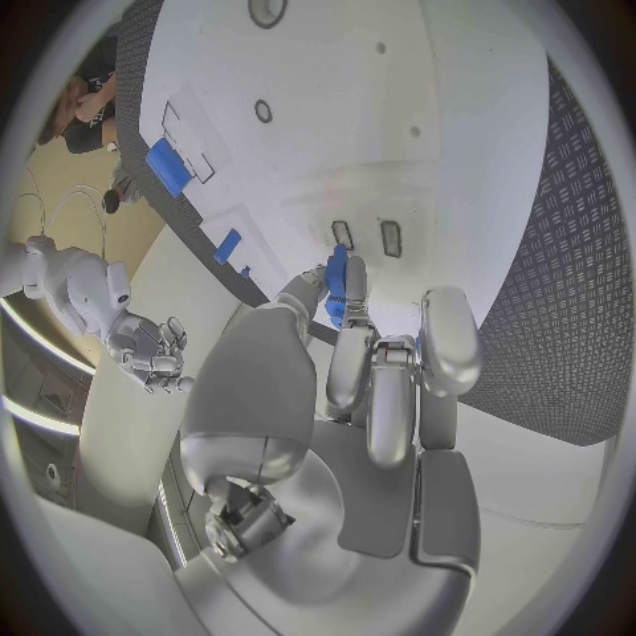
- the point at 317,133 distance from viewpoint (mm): 75
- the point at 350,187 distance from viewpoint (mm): 97
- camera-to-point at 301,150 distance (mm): 88
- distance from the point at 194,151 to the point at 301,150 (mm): 107
